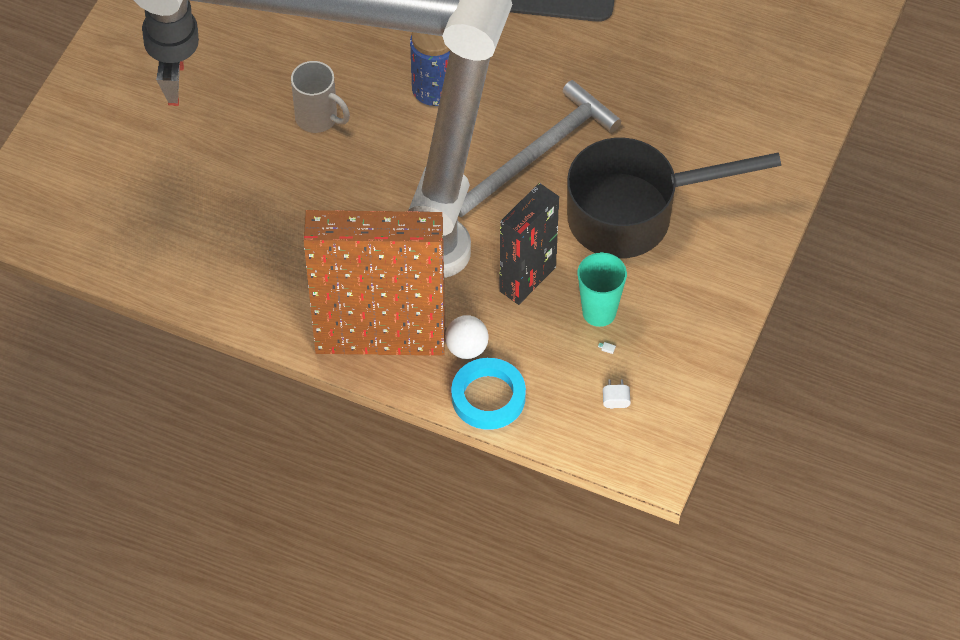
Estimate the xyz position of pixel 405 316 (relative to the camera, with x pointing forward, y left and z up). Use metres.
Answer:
(3.855, 0.112, 0.005)

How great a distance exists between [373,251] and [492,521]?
3.972 ft

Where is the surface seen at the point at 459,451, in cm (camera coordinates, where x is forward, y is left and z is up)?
(488.5, 3.9, -25.1)

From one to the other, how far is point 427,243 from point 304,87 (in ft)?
1.953

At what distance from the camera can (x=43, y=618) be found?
4698mm

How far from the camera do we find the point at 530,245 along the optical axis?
153.16 inches

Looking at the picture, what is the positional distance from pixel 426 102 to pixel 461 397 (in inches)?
22.47

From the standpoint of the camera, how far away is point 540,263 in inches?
156.26

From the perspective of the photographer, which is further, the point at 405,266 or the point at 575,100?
the point at 575,100

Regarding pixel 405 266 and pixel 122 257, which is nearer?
pixel 405 266

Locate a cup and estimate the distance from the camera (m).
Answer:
(601, 287), 3.979 m

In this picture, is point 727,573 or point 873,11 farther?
point 727,573

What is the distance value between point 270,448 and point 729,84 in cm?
122.4

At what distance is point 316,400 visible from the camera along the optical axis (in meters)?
4.945

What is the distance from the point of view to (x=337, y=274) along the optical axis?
376.0 centimetres

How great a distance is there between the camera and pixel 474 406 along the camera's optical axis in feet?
12.801

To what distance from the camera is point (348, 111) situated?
13.510ft

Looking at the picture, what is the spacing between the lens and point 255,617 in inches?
185.01
